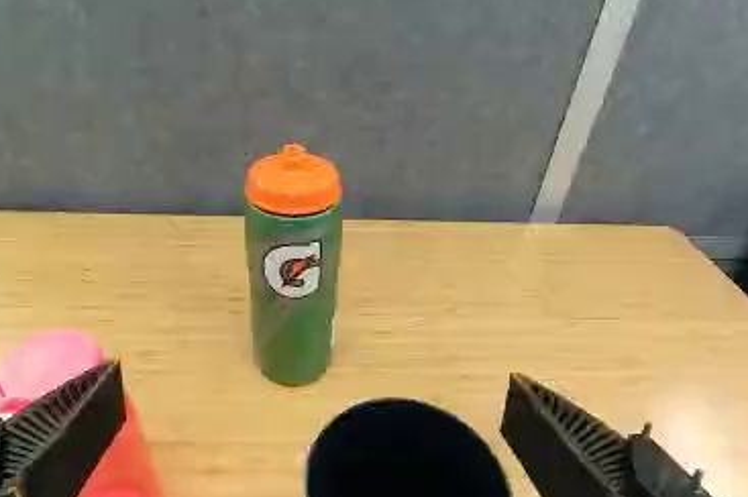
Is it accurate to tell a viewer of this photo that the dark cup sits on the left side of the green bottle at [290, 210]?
no

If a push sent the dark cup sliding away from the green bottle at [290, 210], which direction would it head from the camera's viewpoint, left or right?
right

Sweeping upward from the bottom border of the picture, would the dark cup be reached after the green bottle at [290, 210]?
no

